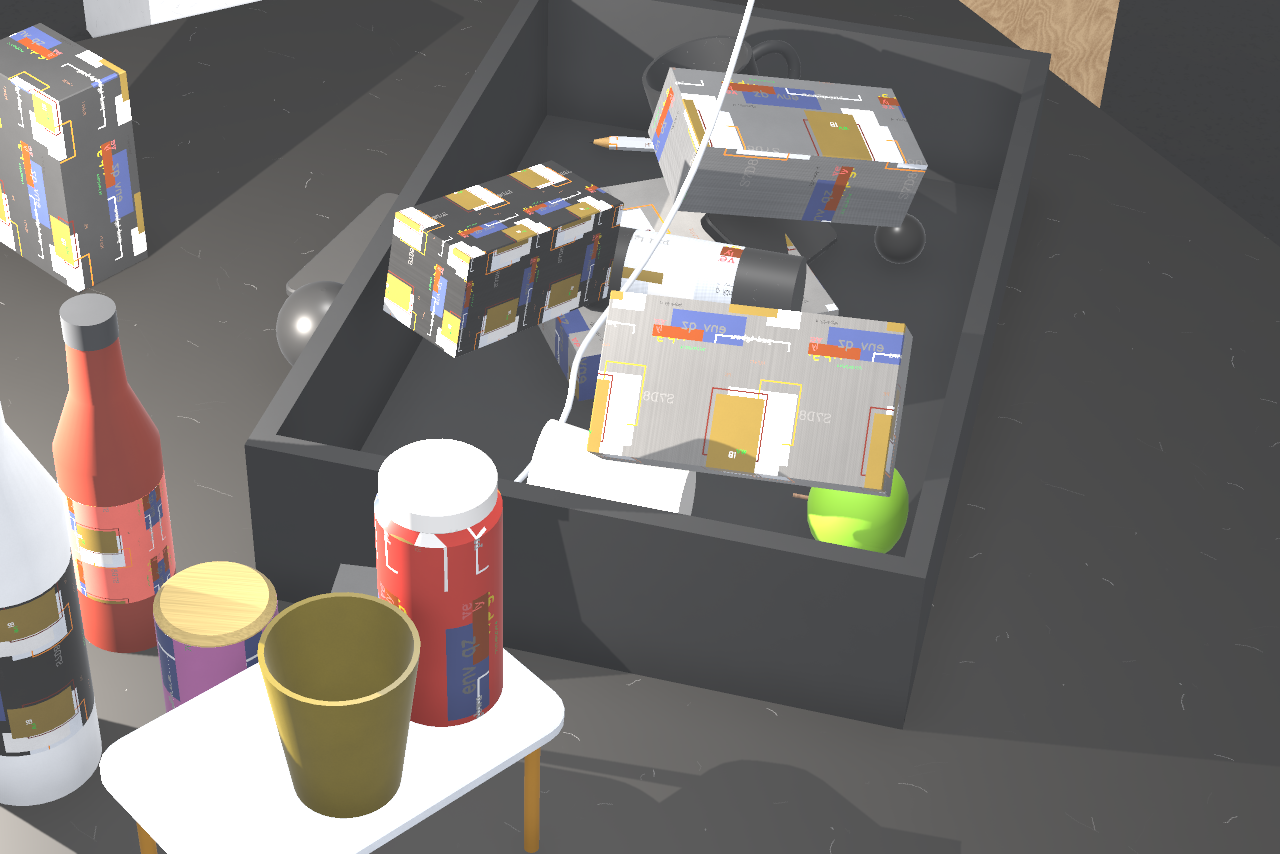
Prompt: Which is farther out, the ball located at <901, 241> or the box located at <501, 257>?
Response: the ball

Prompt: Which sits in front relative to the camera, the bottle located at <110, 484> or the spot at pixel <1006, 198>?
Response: the bottle located at <110, 484>

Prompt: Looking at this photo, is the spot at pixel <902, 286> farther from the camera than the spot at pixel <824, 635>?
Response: yes

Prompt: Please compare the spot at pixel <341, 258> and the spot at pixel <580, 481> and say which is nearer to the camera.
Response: the spot at pixel <580, 481>

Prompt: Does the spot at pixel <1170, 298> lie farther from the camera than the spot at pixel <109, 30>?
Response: no

